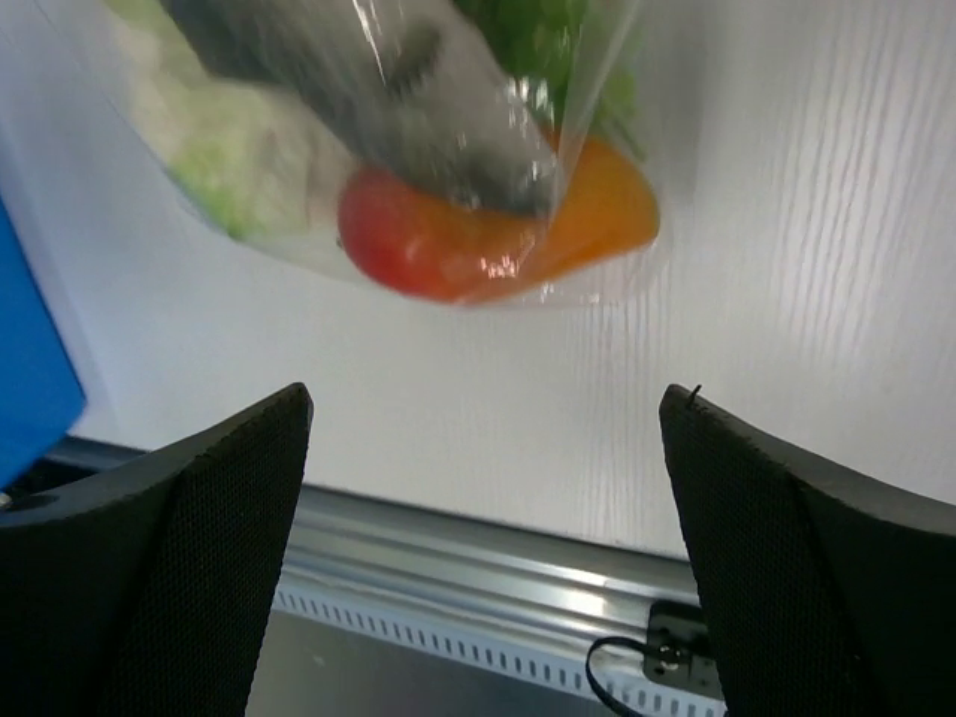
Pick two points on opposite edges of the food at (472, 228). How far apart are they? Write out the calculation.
Real size: about 11.9 cm
Opposite edges: (343, 246), (656, 204)
Apparent size = sqrt((656 - 343)^2 + (246 - 204)^2) = 316 px
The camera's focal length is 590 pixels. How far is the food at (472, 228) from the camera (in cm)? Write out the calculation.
Depth = focal length * real size / apparent size = 590 * 11.9 / 316 = 22.2 cm
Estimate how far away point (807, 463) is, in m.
0.095
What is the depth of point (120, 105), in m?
0.310
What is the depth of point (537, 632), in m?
0.404
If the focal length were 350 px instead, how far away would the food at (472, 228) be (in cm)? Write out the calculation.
Depth = focal length * real size / apparent size = 350 * 11.9 / 316 = 13.2 cm
